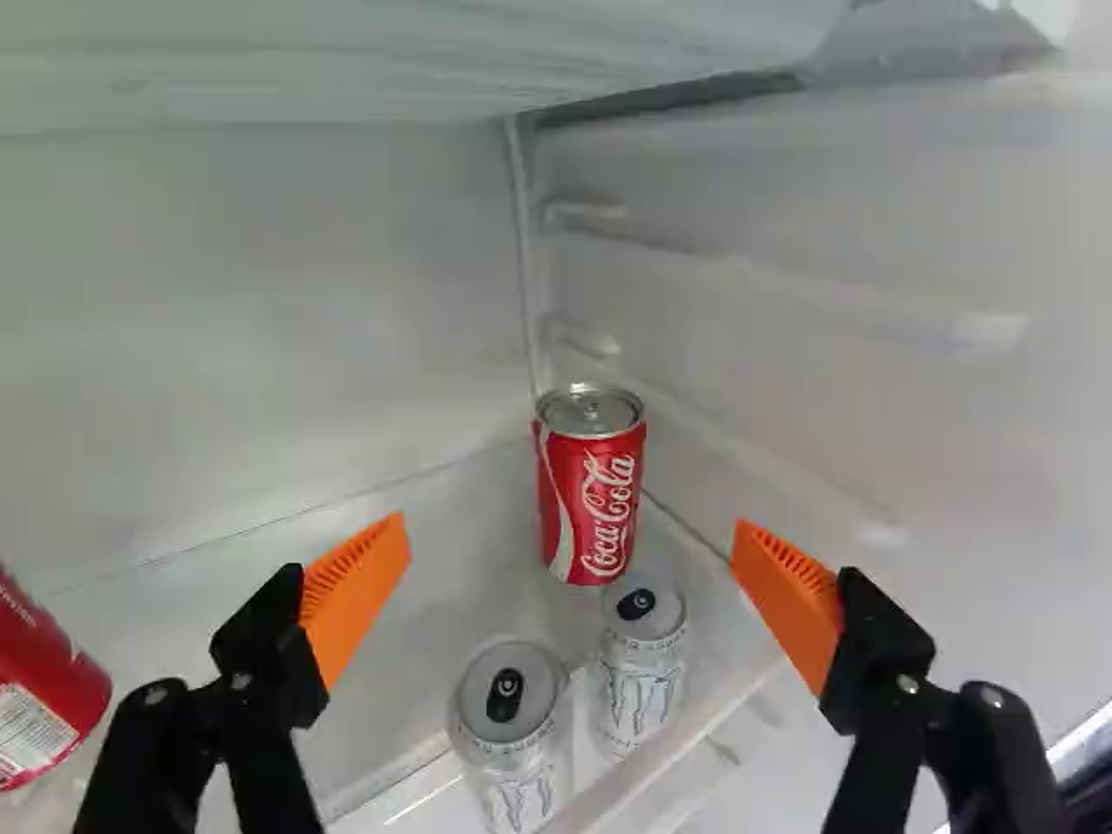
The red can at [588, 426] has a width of 5 centimetres.
